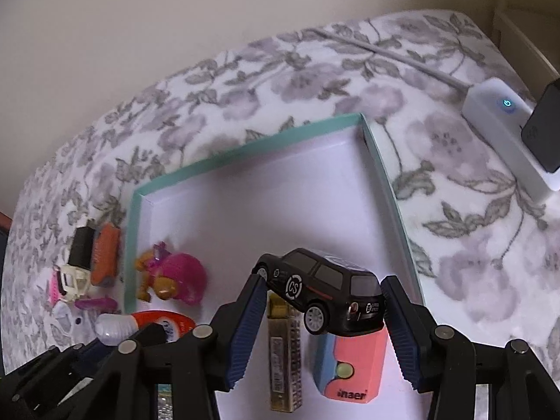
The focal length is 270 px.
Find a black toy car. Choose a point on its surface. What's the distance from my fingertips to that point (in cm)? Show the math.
Where the fingertips would meet: pixel (322, 284), depth ≈ 12.9 cm
Black toy car: pixel (322, 291), depth ≈ 9.9 cm
Ahead = object depth − fingertip depth = 9.9 − 12.9 = -3.0 cm
Right of the fingertips ≈ 0.0 cm
Down from the fingertips ≈ -0.6 cm
Distance = √(ahead² + right² + down²) = √((-3.0)² + 0.0² + (-0.6)²) = 3.1 cm
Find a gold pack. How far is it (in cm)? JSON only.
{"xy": [285, 356], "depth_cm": 14.7}
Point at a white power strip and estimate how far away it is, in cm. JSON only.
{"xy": [511, 130], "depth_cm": 16.8}
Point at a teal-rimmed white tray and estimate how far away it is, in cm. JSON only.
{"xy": [246, 152], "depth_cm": 21.6}
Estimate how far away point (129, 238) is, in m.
0.20
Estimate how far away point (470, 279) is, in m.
0.16
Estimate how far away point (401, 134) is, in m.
0.22
